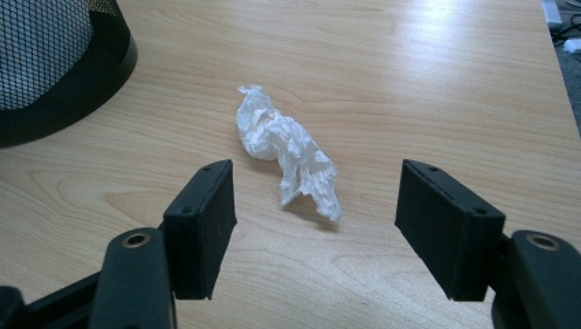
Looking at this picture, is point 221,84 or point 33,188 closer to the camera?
point 33,188

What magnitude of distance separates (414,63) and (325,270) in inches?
7.69

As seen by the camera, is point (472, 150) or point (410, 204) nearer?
point (410, 204)

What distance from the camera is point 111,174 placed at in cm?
20.9

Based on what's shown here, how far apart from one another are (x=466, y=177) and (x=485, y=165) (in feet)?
0.06

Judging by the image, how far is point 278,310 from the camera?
0.487 ft

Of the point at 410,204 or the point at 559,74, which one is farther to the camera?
the point at 559,74

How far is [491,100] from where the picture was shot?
22.4 cm

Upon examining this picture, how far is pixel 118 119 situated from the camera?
0.24 meters

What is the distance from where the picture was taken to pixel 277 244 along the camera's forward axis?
0.554 ft

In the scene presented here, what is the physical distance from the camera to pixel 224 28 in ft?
1.04

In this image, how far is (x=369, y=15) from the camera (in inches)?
12.23

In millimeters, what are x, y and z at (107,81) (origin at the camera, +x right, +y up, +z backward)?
(-160, 72, -259)

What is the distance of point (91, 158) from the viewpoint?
0.22 m

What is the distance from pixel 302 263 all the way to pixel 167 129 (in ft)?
0.49

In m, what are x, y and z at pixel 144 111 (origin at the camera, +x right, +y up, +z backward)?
(-0.121, 0.044, -0.247)

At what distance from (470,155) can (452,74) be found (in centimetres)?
8.5
